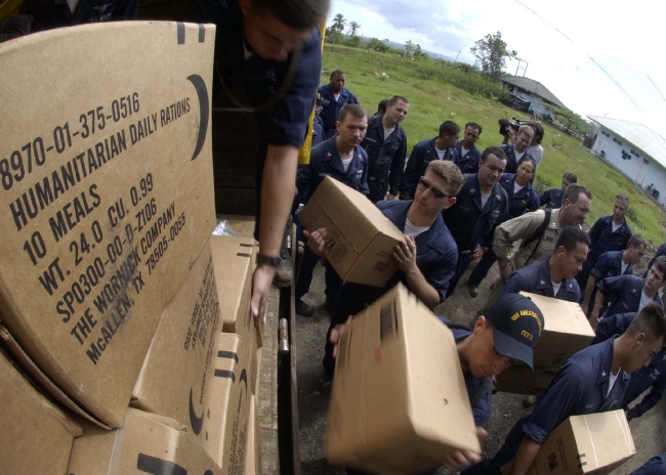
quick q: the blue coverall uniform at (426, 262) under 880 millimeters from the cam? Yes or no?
No.
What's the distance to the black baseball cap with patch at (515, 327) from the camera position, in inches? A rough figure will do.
54 inches.
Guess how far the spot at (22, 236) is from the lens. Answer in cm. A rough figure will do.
58 centimeters.
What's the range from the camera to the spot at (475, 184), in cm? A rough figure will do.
294 centimeters.
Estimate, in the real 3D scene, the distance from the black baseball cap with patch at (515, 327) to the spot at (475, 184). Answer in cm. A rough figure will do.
170 centimeters.
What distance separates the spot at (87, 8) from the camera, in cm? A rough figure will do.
97 centimeters.
